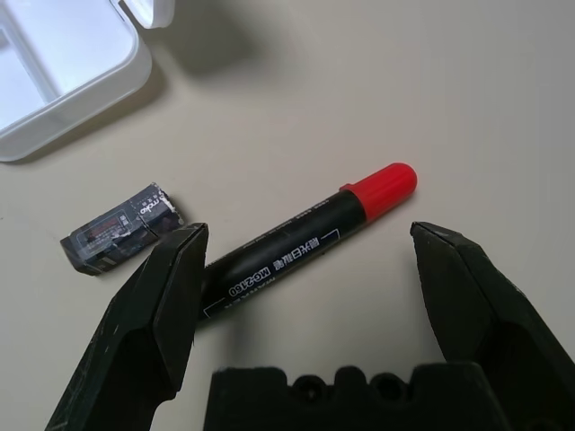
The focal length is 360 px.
required jaw opening for the small silver-grey block at x=121, y=229	2.1 cm
range to the red marker at x=292, y=247	14.3 cm
the small silver-grey block at x=121, y=229 longest dimension	4.4 cm
the small silver-grey block at x=121, y=229 depth estimate	13.9 cm
